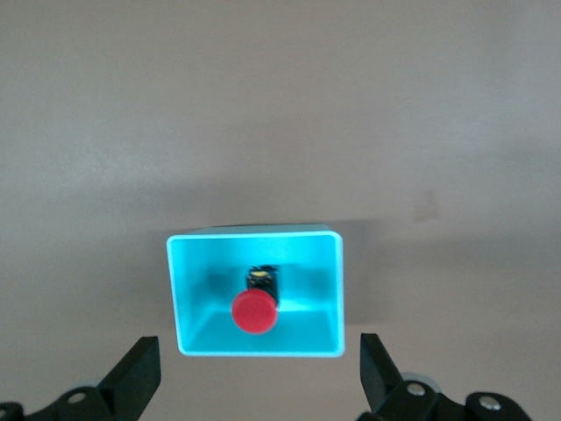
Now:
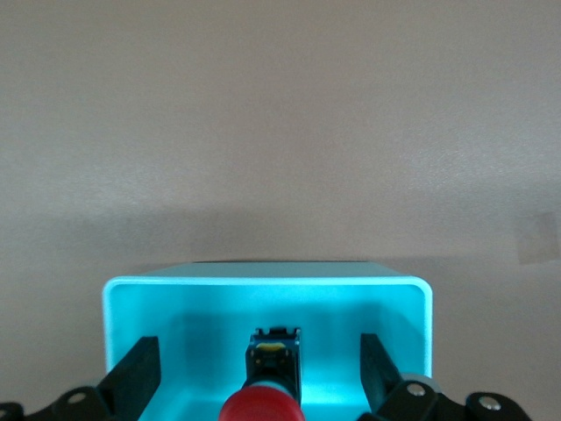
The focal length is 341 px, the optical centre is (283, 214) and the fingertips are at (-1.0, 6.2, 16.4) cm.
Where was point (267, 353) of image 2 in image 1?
[257, 277]
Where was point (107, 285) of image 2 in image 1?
[168, 241]
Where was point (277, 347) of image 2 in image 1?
[263, 274]
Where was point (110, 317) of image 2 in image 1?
[171, 257]
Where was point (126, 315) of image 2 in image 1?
[178, 258]
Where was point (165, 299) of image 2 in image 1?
[196, 251]
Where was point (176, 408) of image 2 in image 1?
[206, 315]
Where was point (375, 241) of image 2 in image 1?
[324, 211]
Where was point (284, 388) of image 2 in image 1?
[266, 292]
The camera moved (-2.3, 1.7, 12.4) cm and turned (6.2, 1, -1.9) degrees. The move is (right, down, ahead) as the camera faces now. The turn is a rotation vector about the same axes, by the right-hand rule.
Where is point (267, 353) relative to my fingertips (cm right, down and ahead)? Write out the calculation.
Same point in image 1: (257, 277)
Lens distortion: small
Without the rotation = (257, 277) rotated by (-6.2, -1, 1.9) degrees = (247, 315)
Parallax in y = 315 − 353 = -38 px
Pixels from centre = 315 − 214 = 101 px
Depth = (focal length × move down − pixels from centre × move ahead) ÷ parallax = (341 × 1.7 − 101 × 12.4) ÷ (-38) = (579.7 − 1252.4) ÷ (-38) = -672.7 ÷ (-38) = 17.7 cm
Right of the camera = (x − centre x) × depth ÷ focal length = (267 − 283) × 17.7 ÷ 341 = -0.8 cm
Down from the camera = (y − centre y) × depth ÷ focal length = (353 − 214) × 17.7 ÷ 341 = 7.2 cm
Offset = (right, down, depth) − fingertips = (-0.8, 7.2, 17.7) − (-1.0, 6.2, 16.4) = (0.2, 1.0, 1.3) cm
Between the fingers? maybe
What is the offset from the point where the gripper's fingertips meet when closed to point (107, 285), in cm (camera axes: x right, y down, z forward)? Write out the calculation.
Same point in image 1: (168, 241)
Lens distortion: small
Without the rotation = (168, 241) rotated by (-6.2, -1, 1.9) degrees = (158, 275)
Parallax in x = 158 − 107 = 51 px
Pixels from centre = 158 − 283 = -125 px
Depth = (focal length × move right − pixels from centre × move ahead) ÷ parallax = (341 × (-2.3) − (-125) × 12.4) ÷ 51 = (-784.3 − (-1550)) ÷ 51 = 765.7 ÷ 51 = 15.0 cm
Right of the camera = (x − centre x) × depth ÷ focal length = (107 − 283) × 15.0 ÷ 341 = -7.7 cm
Down from the camera = (y − centre y) × depth ÷ focal length = (285 − 214) × 15.0 ÷ 341 = 3.1 cm
Offset = (right, down, depth) − fingertips = (-7.7, 3.1, 15.0) − (-1.0, 6.2, 16.4) = (-6.7, -3.1, -1.4) cm
Between the fingers? no
